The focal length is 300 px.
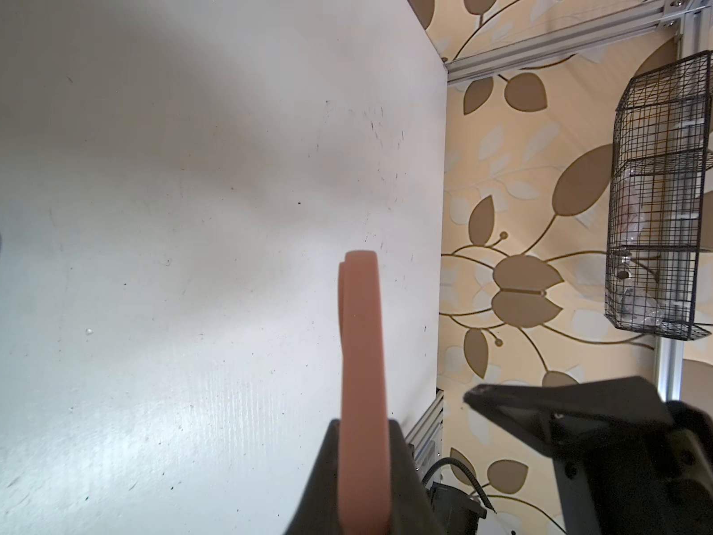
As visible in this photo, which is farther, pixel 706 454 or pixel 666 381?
pixel 666 381

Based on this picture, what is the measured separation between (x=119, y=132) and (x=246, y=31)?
13.1 cm

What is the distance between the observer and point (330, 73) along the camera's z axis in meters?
0.326

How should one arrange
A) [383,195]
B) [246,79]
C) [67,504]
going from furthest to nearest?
[383,195] → [246,79] → [67,504]

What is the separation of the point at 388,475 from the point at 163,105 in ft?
0.748

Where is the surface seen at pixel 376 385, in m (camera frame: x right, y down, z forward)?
(0.006, 0.030, 0.080)

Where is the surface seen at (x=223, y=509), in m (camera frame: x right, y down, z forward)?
(-0.106, 0.182, 0.243)

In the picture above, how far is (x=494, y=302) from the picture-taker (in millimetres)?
687

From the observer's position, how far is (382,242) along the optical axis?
17.44 inches

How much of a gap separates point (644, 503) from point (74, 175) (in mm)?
321

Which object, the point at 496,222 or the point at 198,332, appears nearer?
the point at 198,332

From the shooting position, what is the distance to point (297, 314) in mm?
301

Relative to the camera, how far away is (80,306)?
0.537 ft

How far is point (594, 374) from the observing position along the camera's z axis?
0.590 m

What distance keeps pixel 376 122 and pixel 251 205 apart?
0.794ft

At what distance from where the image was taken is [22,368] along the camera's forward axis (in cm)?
14.7

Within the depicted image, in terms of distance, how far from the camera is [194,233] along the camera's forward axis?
212 millimetres
